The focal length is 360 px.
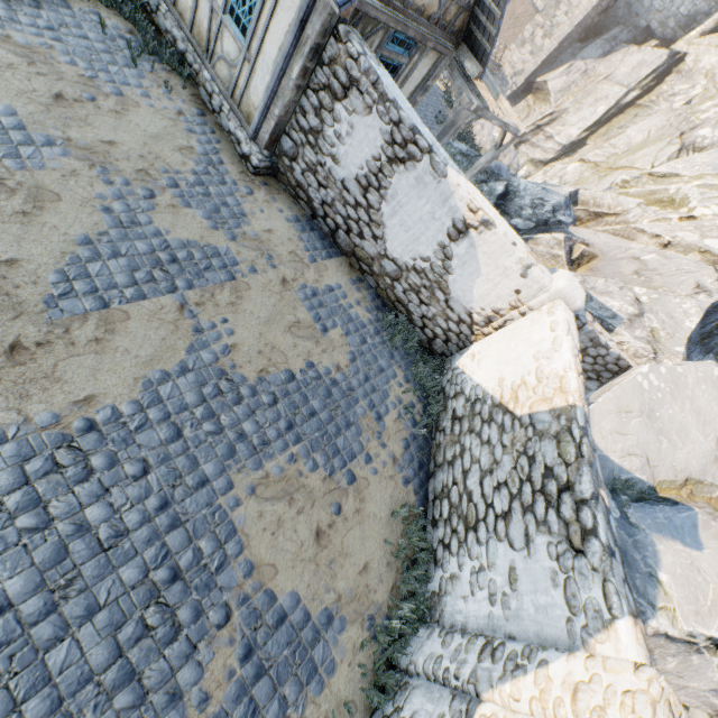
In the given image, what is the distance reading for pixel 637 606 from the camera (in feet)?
13.5

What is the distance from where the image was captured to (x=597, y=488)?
4602mm

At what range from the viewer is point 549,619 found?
4230mm

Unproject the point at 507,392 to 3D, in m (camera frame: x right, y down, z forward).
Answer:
(2.67, 0.59, 6.45)

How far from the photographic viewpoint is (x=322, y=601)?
4.95 metres

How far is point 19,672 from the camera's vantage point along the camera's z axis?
3223mm

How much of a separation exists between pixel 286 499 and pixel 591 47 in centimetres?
4095

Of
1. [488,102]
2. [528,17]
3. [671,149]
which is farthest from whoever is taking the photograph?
[528,17]

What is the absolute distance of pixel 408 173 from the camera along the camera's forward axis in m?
6.61

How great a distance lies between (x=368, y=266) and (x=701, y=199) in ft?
46.1

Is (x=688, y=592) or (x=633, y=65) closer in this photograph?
(x=688, y=592)

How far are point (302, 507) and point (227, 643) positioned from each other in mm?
1736

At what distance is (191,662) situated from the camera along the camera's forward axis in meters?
3.91

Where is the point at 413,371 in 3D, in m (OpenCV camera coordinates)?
(1.20, 0.28, 7.93)

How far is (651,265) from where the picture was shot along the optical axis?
1127 cm

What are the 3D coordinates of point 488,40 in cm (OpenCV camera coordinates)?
(278, -682, 770)

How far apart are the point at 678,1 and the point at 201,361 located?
42.0 m

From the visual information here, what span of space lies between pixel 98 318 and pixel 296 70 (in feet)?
17.5

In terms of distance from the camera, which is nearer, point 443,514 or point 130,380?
point 130,380

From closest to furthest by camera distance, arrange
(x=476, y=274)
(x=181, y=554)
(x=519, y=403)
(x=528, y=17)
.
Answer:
(x=181, y=554)
(x=519, y=403)
(x=476, y=274)
(x=528, y=17)

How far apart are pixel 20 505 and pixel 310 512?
10.8ft

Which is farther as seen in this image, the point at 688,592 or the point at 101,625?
the point at 688,592

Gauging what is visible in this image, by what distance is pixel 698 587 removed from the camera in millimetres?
4367
